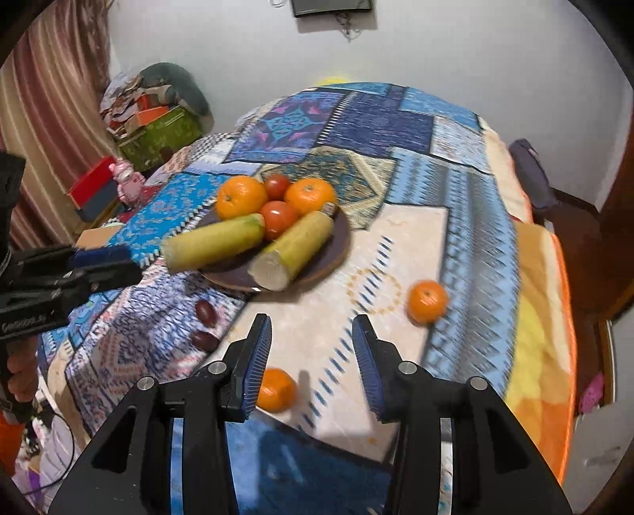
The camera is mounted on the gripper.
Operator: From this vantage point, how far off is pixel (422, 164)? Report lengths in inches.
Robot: Roughly 14.0 in.
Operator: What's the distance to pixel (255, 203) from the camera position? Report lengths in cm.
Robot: Roughly 27.1 cm.
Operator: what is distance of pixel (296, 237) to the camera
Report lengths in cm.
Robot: Roughly 22.3 cm.
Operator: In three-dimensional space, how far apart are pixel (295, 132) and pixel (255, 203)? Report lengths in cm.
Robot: Roughly 28.2 cm.
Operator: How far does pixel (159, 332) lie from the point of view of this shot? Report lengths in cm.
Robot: Roughly 20.4 cm.
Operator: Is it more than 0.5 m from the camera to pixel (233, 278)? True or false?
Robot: False.
